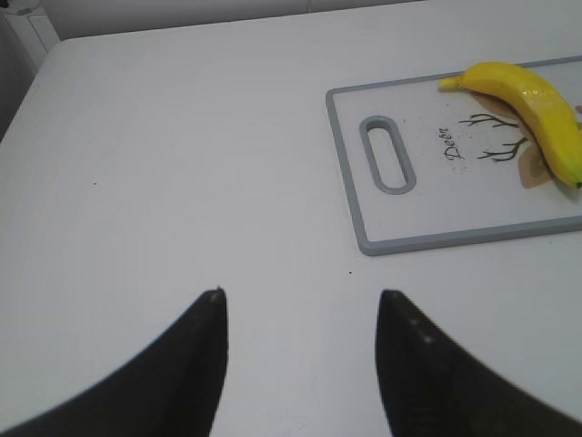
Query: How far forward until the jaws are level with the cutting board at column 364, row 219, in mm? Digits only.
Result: 276
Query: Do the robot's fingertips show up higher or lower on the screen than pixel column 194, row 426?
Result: higher
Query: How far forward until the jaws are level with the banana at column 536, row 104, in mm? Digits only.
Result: 343
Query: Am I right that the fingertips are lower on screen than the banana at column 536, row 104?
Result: yes
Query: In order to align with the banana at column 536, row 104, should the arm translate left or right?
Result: right
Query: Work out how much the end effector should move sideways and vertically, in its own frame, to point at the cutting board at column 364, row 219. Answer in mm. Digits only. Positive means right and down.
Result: [+61, +82]
